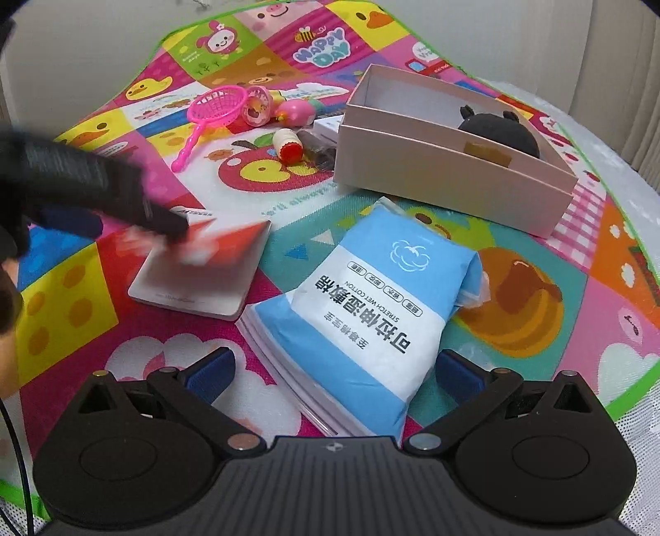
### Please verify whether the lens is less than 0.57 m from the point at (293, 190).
Yes.

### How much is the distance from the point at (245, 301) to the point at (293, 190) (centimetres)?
11.9

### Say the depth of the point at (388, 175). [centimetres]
22.4

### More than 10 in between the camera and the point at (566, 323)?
No.

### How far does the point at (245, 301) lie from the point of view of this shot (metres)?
0.171

